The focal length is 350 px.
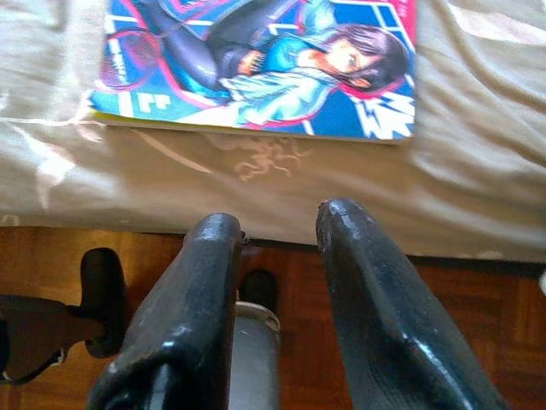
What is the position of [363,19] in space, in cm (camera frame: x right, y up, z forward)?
(6.8, 13.0, 23.7)

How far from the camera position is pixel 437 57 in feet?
0.781

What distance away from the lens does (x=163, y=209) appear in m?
0.270

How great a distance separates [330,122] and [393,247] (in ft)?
0.584

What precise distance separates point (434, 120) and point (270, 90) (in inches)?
4.63

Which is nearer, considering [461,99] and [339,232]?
[339,232]

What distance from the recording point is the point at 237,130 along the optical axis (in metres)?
0.243

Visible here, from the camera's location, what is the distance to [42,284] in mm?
714

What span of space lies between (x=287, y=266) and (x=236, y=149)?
0.476 metres

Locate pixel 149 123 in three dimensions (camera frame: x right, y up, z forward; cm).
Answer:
(-8.5, 5.8, 24.6)

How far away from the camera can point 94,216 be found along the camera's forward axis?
0.903ft

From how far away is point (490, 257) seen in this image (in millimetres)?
272

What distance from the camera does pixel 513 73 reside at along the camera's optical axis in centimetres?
23.4

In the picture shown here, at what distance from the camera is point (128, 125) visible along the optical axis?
0.249m

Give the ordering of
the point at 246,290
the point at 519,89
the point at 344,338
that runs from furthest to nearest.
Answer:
the point at 246,290
the point at 519,89
the point at 344,338

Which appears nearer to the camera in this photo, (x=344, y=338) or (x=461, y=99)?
(x=344, y=338)

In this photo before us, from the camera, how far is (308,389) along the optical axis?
2.247ft

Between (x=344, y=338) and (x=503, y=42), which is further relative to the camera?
(x=503, y=42)

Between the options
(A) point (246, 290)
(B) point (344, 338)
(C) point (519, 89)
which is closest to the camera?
(B) point (344, 338)

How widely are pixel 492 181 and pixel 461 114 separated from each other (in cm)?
5.6

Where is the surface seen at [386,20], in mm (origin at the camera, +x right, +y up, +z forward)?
(83, 128, 237)

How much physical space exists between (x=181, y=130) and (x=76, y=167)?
9.0cm

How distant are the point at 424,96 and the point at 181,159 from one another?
0.592 ft
